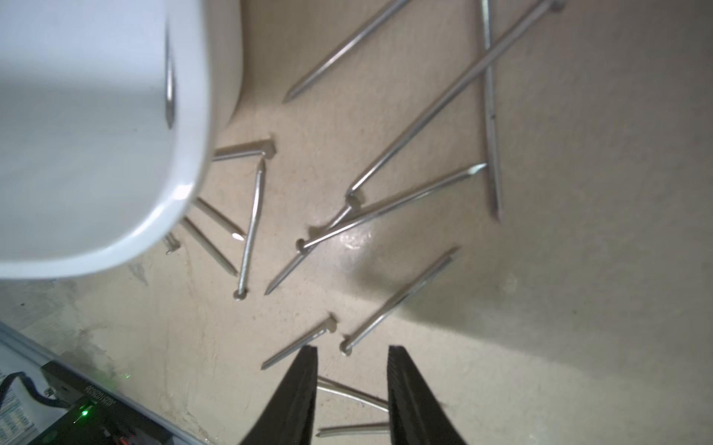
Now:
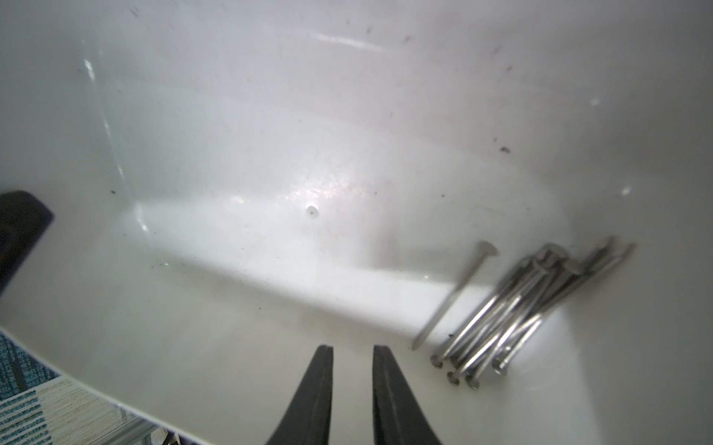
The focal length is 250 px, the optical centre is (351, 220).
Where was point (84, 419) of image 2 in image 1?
out of view
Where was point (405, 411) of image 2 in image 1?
on the gripper
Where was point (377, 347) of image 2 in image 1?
on the gripper
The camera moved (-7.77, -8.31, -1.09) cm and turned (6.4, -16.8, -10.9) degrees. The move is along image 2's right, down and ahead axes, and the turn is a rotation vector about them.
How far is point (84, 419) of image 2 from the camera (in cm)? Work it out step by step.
In image 1: out of view, so can't triangulate
Estimated depth: about 48.2 cm
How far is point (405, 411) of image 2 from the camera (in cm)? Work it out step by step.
In image 1: it moves with the camera, so can't triangulate
Estimated depth: about 6.4 cm
